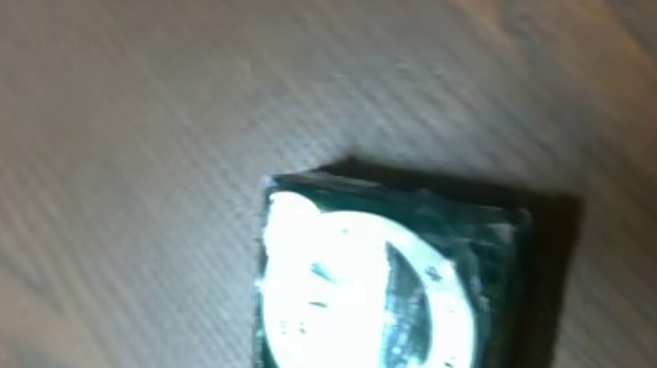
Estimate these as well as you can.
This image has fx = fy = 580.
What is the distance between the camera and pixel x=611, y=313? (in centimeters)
About 13.0 cm
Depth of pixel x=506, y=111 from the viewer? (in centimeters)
About 13.7 cm
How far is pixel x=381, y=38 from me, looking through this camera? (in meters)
About 0.151 m
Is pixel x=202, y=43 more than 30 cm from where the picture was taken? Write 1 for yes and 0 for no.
0
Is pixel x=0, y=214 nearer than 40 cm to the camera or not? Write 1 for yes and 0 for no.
1
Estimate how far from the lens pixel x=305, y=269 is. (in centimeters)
About 13.9 cm
